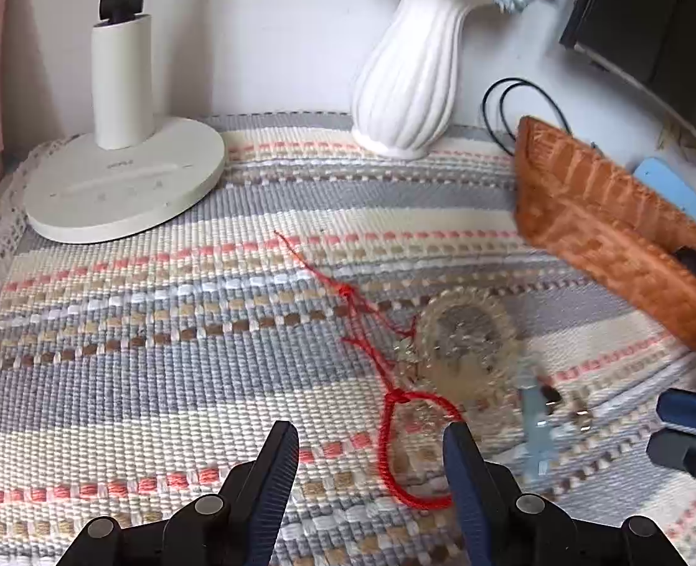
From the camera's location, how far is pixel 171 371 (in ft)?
0.51

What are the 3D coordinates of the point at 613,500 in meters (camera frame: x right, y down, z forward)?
(0.140, 0.111, 0.143)

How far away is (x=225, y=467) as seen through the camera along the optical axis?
0.434 feet

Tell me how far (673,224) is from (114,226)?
51.8 cm

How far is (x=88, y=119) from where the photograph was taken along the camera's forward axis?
0.28m

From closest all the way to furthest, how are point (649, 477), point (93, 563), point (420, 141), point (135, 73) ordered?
point (93, 563) → point (649, 477) → point (135, 73) → point (420, 141)

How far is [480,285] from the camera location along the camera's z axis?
235mm

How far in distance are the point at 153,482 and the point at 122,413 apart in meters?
0.03

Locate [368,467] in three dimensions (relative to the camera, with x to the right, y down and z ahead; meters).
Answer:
(0.008, 0.075, 0.143)

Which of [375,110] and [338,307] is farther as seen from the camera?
[375,110]

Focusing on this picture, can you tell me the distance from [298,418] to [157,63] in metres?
0.34

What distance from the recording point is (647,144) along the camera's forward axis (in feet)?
1.79

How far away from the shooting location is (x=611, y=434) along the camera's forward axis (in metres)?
0.17

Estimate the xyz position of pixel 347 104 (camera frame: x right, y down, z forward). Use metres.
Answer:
(-0.003, -0.192, 0.381)

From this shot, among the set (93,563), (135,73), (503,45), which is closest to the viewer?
(93,563)

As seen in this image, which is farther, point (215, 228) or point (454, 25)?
point (454, 25)

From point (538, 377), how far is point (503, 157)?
0.958 ft

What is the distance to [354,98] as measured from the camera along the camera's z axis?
0.31m

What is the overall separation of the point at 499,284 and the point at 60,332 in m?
0.26

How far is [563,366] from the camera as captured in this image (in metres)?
0.20

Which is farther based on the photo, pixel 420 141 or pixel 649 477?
pixel 420 141

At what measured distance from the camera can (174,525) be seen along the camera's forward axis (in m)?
0.06

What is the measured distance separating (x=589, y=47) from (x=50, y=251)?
18.97 inches
